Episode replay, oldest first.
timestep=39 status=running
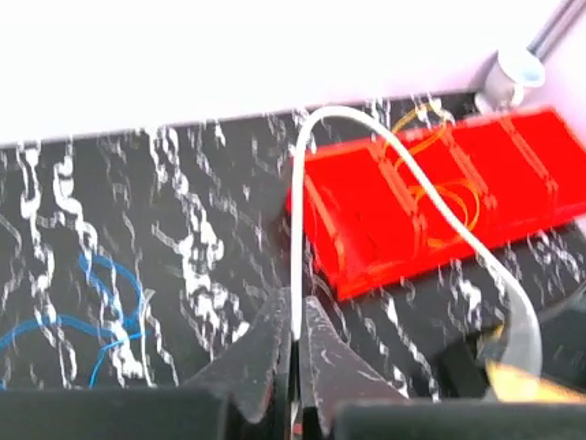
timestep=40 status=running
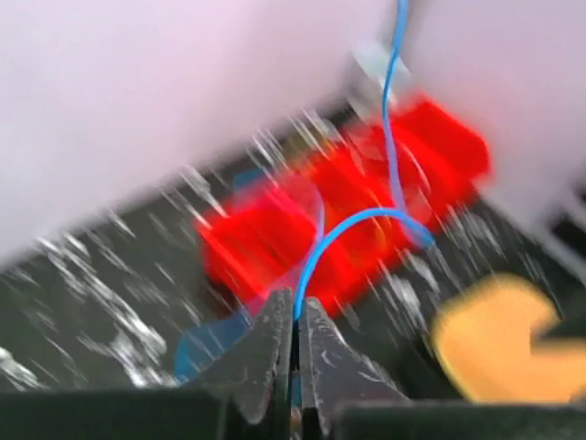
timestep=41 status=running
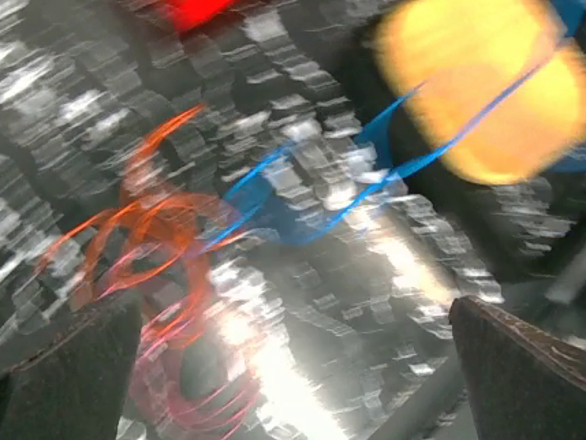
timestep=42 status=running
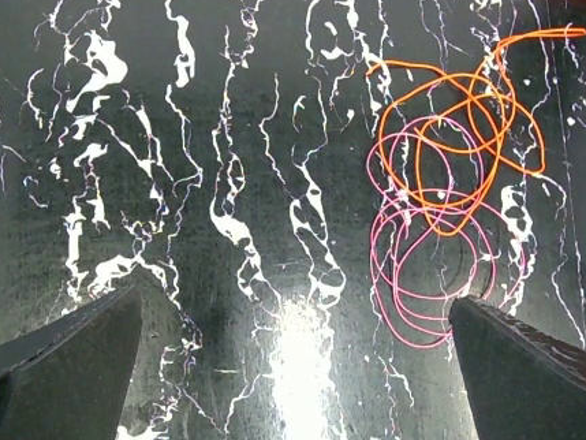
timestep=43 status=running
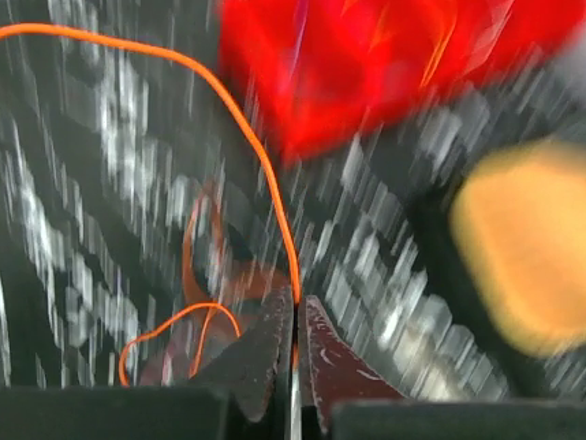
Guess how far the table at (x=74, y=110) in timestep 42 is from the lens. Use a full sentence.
The camera is separated from the table at (x=74, y=110) in timestep 42 by 35.5 cm.
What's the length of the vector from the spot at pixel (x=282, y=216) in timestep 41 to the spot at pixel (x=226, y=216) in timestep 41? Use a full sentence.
The 3D distance between the spot at pixel (x=282, y=216) in timestep 41 and the spot at pixel (x=226, y=216) in timestep 41 comes to 5.2 cm.
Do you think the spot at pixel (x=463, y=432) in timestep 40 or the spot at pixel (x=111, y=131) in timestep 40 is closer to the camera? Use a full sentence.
From the camera's viewpoint, the closer of the spot at pixel (x=463, y=432) in timestep 40 and the spot at pixel (x=111, y=131) in timestep 40 is the spot at pixel (x=463, y=432) in timestep 40.
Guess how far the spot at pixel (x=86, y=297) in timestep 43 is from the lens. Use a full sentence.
The spot at pixel (x=86, y=297) in timestep 43 has a depth from the camera of 49.0 cm.
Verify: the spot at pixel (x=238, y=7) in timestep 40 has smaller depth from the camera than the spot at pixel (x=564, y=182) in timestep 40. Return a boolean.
True
